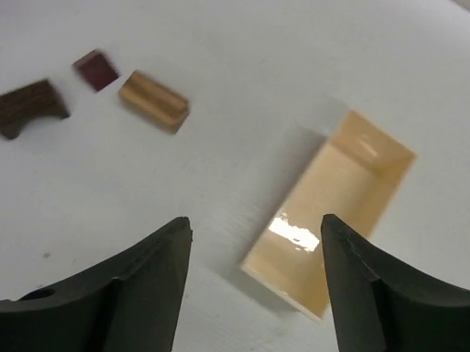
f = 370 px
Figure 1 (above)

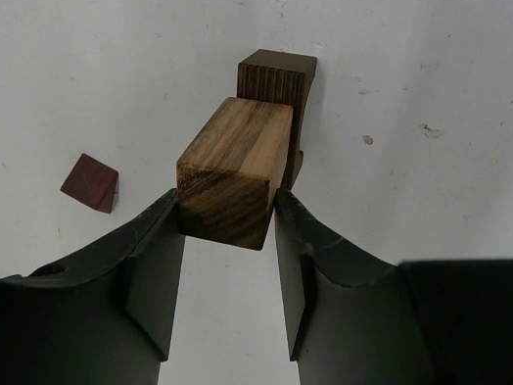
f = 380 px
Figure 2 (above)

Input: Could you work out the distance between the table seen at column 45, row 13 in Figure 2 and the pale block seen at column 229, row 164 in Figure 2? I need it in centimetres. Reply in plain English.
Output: A straight line from the table seen at column 45, row 13 in Figure 2 to the pale block seen at column 229, row 164 in Figure 2 would be 16.9 cm long.
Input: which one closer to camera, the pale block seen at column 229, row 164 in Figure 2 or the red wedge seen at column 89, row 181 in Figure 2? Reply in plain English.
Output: Of the pale block seen at column 229, row 164 in Figure 2 and the red wedge seen at column 89, row 181 in Figure 2, nearest the camera position is the pale block.
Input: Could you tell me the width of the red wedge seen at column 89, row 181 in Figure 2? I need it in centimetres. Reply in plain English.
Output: A gripper closing on the red wedge seen at column 89, row 181 in Figure 2 needs an opening of about 3.4 cm.
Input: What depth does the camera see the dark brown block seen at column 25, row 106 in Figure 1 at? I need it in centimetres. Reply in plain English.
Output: The dark brown block seen at column 25, row 106 in Figure 1 is at a depth of 32.2 cm.
